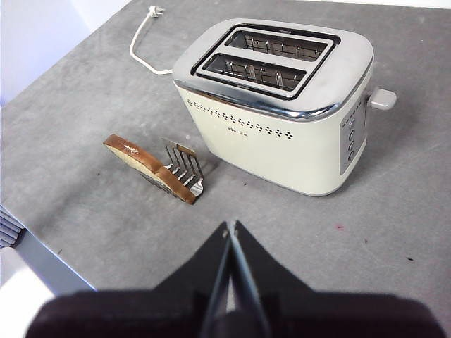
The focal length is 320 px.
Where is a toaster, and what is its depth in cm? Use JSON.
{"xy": [275, 93], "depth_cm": 35.8}
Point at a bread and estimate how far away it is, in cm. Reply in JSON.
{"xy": [132, 154], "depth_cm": 42.6}
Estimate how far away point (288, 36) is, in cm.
41.3
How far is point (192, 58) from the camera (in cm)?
44.3
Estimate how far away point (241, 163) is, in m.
0.497
